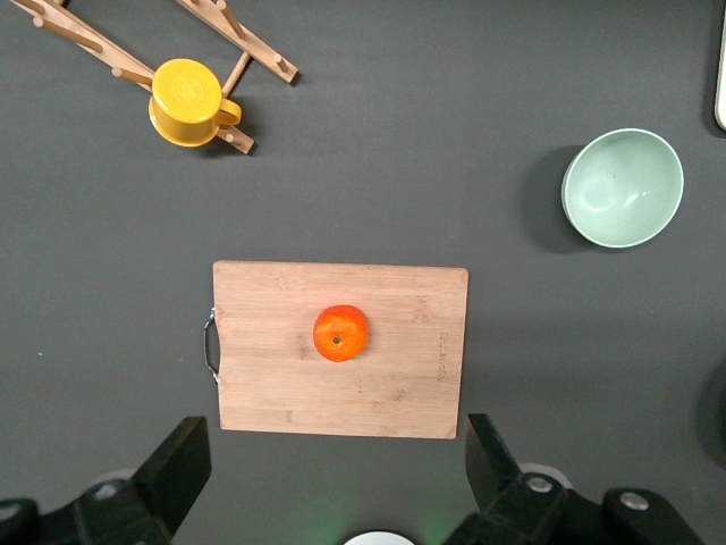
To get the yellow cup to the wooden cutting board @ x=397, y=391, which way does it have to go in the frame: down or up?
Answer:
Down
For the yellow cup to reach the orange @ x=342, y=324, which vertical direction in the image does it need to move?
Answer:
Down
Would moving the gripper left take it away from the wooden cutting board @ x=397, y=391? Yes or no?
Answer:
Yes
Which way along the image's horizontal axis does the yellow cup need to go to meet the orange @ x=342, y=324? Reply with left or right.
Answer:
Right
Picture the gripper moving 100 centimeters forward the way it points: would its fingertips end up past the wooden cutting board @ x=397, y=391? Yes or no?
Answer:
Yes
